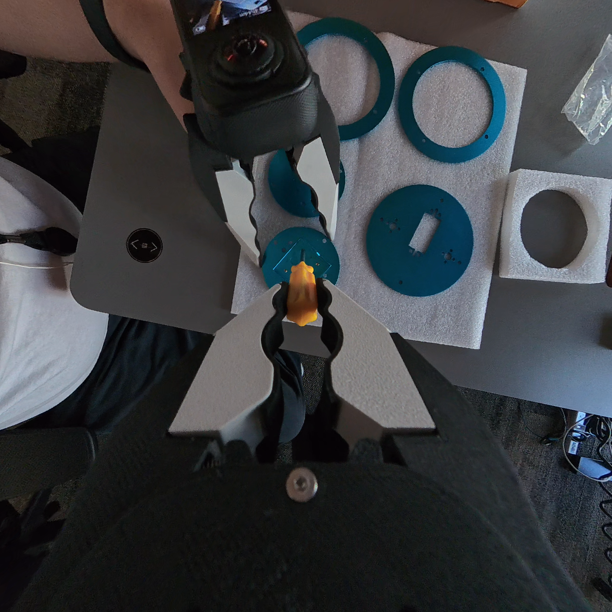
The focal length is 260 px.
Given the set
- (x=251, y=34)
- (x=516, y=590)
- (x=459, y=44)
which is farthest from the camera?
(x=459, y=44)

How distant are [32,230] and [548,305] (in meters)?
0.568

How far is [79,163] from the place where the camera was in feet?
1.247

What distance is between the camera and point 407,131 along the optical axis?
0.902 ft

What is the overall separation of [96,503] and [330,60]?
0.373 meters

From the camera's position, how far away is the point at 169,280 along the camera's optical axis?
268 millimetres

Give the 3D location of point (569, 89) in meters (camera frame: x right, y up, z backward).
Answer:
(0.298, 0.245, -0.291)

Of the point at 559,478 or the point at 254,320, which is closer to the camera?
the point at 254,320

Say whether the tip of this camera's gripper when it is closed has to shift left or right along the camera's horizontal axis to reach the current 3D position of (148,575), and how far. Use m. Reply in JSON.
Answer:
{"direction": "left", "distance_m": 0.023}

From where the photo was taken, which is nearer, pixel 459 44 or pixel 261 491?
pixel 261 491

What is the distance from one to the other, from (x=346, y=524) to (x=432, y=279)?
0.282 m

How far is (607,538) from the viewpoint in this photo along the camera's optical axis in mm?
1103

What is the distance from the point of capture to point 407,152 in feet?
0.912

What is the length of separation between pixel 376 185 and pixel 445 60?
15.1 centimetres

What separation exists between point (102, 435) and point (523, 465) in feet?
4.833

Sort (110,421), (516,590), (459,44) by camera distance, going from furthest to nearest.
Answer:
(110,421)
(459,44)
(516,590)

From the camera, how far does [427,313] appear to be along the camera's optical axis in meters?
0.287

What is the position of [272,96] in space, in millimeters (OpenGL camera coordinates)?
(-12, 73, -89)

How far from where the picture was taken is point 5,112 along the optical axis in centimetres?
86.8

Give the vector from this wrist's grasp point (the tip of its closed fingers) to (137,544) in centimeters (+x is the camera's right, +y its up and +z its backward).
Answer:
(-2.6, -5.3, 11.0)

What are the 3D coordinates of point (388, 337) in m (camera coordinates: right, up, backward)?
(0.030, -0.011, -0.094)

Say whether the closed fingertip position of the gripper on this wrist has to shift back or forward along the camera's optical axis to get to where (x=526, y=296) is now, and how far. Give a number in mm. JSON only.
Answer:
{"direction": "forward", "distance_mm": 145}

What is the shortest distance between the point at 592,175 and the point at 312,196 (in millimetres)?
337

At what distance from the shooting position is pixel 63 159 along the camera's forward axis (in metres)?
0.377

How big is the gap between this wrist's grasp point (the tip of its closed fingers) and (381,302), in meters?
0.156

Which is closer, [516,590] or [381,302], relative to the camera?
[516,590]

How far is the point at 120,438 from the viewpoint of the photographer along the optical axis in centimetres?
6.2
